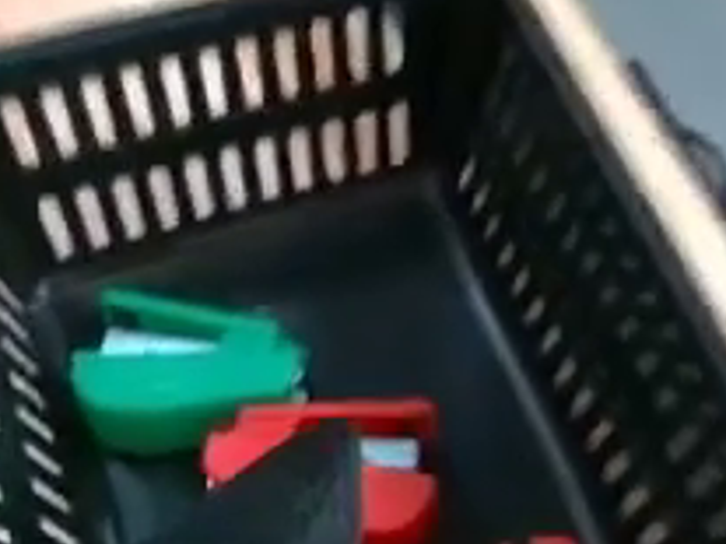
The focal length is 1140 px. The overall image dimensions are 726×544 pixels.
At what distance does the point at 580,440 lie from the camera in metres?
0.198

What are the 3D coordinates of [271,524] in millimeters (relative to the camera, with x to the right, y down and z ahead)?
(-6, 18, 82)

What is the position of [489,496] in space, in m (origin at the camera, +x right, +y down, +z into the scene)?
(0.023, 0.040, 0.202)

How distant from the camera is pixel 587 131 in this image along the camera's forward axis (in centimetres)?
18.2

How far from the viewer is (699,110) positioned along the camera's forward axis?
125.6 centimetres

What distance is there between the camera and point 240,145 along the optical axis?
8.58 inches

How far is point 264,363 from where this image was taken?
0.655ft

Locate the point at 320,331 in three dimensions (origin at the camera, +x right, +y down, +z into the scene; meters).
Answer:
(-0.007, 0.011, 0.221)

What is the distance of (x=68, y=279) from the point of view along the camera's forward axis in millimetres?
224

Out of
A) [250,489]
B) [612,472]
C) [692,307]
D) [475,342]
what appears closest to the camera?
[250,489]

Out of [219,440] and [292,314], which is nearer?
[219,440]

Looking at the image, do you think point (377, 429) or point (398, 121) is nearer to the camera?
point (377, 429)

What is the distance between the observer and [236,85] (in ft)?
0.682

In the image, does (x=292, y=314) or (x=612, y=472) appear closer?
(x=612, y=472)

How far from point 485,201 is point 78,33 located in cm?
7.9

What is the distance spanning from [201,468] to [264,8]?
3.20 inches

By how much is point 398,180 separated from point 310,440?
5.49 inches

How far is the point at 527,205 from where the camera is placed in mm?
204

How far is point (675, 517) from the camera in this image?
0.174 meters

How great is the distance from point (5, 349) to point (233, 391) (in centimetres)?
3.7

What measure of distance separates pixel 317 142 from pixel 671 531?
3.93 inches

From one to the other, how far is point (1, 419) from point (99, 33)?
0.215 ft

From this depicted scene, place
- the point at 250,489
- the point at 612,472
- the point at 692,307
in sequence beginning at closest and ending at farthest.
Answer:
the point at 250,489, the point at 692,307, the point at 612,472
